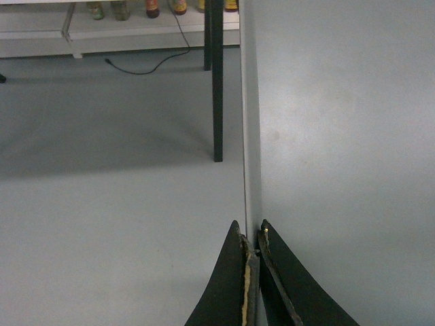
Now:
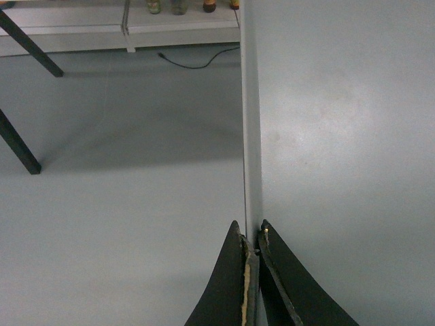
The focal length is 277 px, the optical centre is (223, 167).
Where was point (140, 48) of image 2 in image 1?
[86, 54]
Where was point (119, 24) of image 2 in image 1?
[59, 30]
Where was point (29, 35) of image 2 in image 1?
out of view
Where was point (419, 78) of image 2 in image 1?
out of view
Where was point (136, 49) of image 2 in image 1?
[82, 55]
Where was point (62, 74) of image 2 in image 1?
[4, 80]
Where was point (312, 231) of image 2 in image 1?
moved
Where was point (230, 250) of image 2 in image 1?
on the gripper
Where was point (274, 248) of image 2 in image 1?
on the gripper
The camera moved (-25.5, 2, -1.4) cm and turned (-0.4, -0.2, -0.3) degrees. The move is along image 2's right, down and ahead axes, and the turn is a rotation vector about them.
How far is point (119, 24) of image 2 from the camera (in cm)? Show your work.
In image 1: (59, 30)
Lens distortion: small
Without the rotation = (59, 30) rotated by (0.4, 0.2, 0.3) degrees = (60, 27)
Shift in x = 60 - 119 = -59 px
Pixels from centre = 60 - 223 = -163 px
Depth = (focal length · move right - pixels from centre · move ahead) / shift = (277 · (-25.5) - (-163) · (-1.4)) / (-59) = (-7063.5 - 228.2) / (-59) = -7291.7 / (-59) = 123.6 cm
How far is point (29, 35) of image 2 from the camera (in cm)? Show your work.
In image 1: out of view, so can't triangulate
Depth ≈ 123.5 cm
